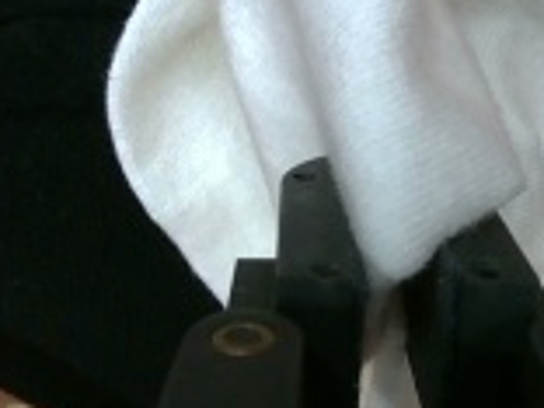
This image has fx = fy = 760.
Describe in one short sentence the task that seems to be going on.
A gripper seems to be grasping a piece of white fabric.
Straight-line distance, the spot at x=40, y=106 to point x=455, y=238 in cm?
9.3
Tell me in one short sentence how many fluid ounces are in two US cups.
There are 16 US fluid ounces in two US cups.
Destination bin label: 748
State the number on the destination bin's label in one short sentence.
The destination bin's label is 748.
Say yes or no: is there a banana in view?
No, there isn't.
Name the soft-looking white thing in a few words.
A piece of fabric.
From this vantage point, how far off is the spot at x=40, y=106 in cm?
14.6
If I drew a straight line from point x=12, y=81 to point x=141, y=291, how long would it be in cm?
4.8
